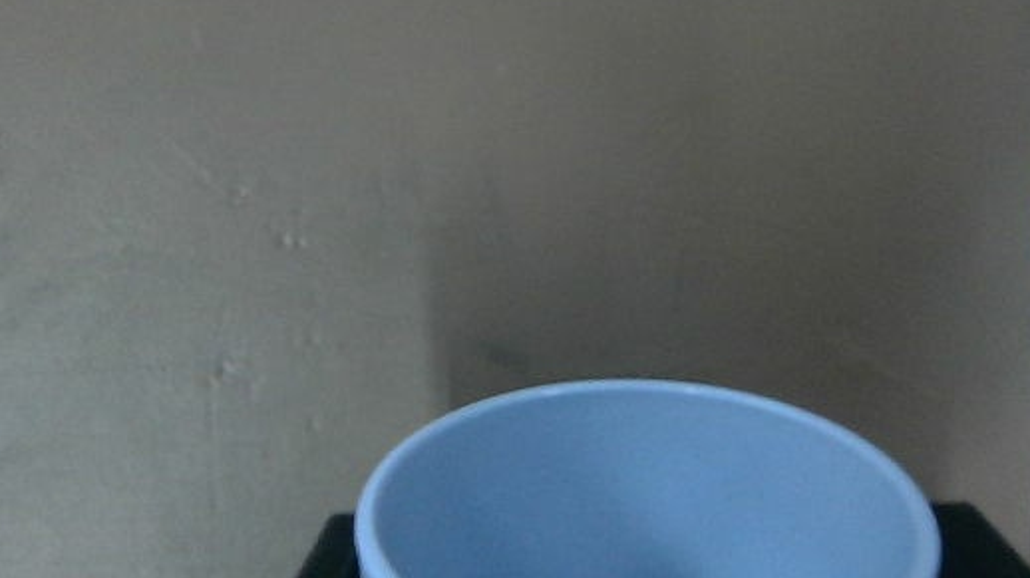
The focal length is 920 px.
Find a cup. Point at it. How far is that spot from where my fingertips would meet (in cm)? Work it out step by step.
Where the fingertips would meet: at (645, 531), depth ~ 16.0 cm
Cup: at (615, 523), depth ~ 15.7 cm
Ahead = object depth - fingertip depth = 15.7 - 16.0 = -0.3 cm
Right of the fingertips ~ -0.5 cm
Down from the fingertips ~ -0.3 cm
Distance = sqrt(ahead**2 + right**2 + down**2) = sqrt((-0.3)**2 + (-0.5)**2 + (-0.3)**2) = 0.7 cm
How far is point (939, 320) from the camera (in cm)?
17.4
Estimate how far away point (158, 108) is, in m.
0.157
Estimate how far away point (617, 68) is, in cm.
16.4
